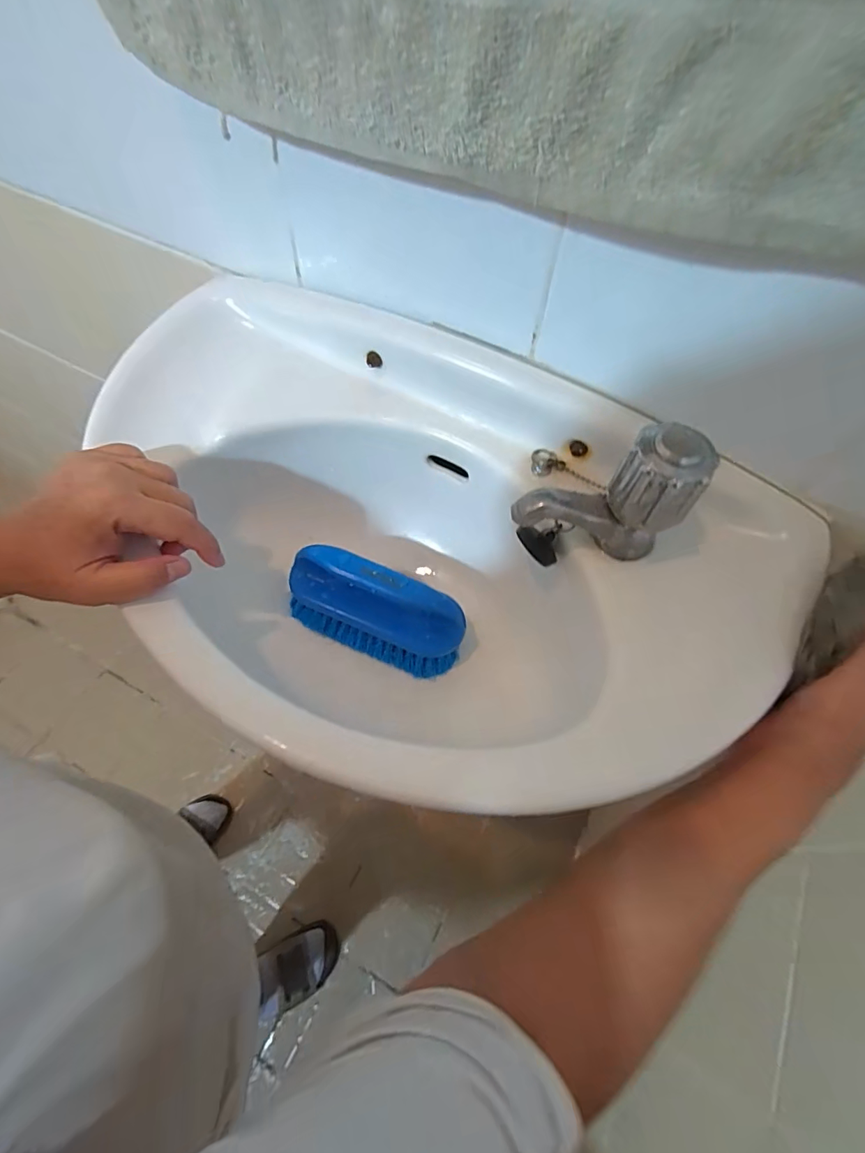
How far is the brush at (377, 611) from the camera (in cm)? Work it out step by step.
Edges: (289, 573), (460, 648)
Real size parallel to the image plane ≈ 14.8 cm
Size in pixels = √((460 - 289)² + (648 - 573)²) = 187 px
Focal length ≈ 490 px
Distance from the camera = focal length · real size / size in pixels = 490 · 14.8 / 187 = 38.8 cm
